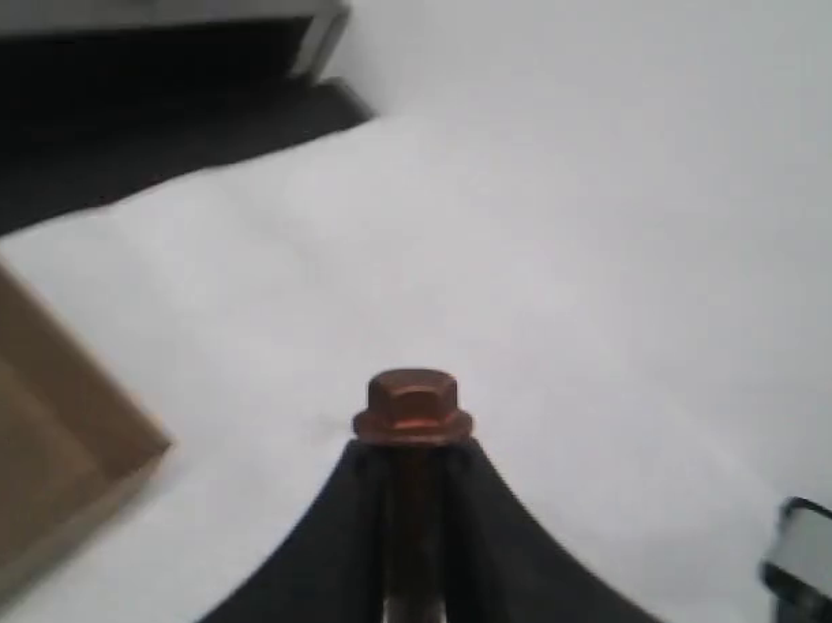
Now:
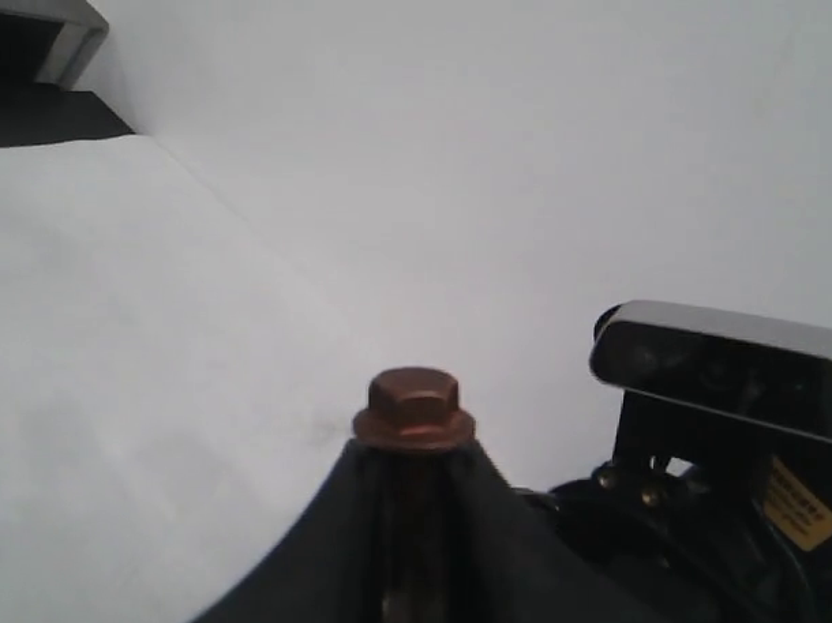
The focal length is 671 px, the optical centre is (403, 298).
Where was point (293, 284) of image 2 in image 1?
[529, 254]
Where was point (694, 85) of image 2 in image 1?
out of view
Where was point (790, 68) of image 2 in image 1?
out of view
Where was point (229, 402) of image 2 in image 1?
[471, 384]
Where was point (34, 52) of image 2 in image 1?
[288, 48]
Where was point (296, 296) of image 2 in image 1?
[532, 267]
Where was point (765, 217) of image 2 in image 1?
out of view
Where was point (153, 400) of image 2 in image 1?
hidden
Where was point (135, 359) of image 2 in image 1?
[386, 343]
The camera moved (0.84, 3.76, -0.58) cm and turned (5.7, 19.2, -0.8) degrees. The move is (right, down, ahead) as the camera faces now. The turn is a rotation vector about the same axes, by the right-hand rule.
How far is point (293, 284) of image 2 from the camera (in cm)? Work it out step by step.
Match in image 1: (529, 254)
Lens distortion: small
With the camera's turn undone = (529, 254) rotated by (-5.7, -19.2, 0.8) degrees = (302, 322)
Shift in y = 322 - 284 = 38 px
Pixels from centre = 322 - 298 = 24 px
Depth = (focal length * move down - pixels from centre * move ahead) / shift = (671 * 3.76 - 24 * (-0.58)) / 38 = (2522.96 - (-13.92)) / 38 = 2536.88 / 38 = 66.8 cm
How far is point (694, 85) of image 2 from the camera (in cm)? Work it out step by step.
Match in image 1: out of view, so can't triangulate
Depth by eye ~ 53.5 cm
